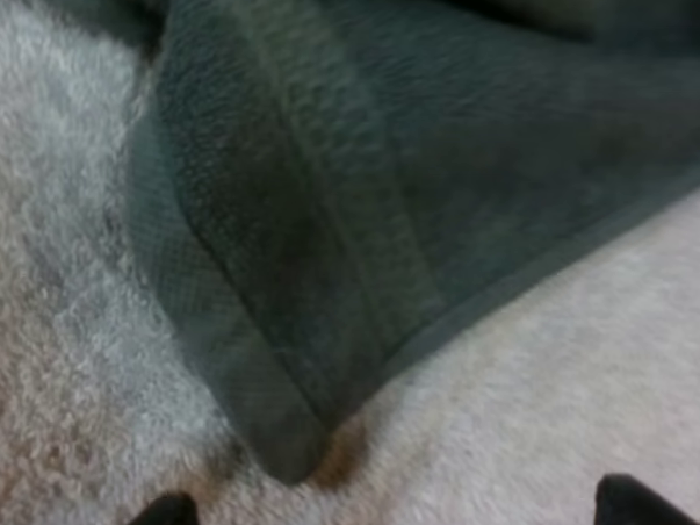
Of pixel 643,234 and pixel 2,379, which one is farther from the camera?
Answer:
pixel 643,234
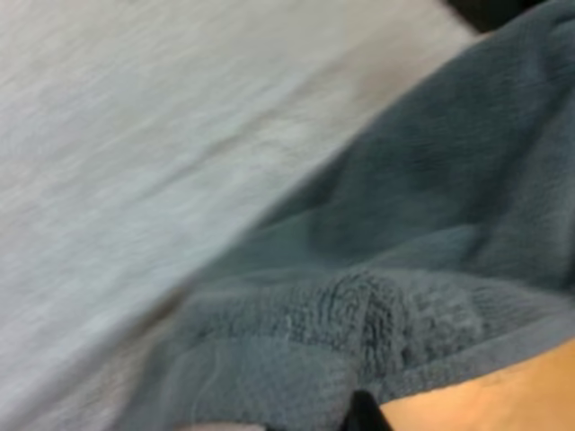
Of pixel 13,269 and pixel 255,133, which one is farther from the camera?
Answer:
pixel 255,133
